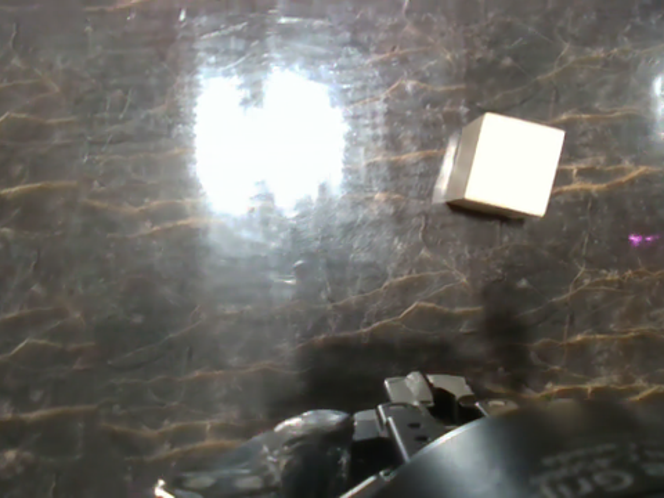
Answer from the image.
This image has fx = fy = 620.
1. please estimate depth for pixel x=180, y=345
413 mm
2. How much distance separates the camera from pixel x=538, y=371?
426 mm
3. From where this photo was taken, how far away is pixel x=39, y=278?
407 mm
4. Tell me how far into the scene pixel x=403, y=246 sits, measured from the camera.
421 mm
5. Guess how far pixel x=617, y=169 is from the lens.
427 mm
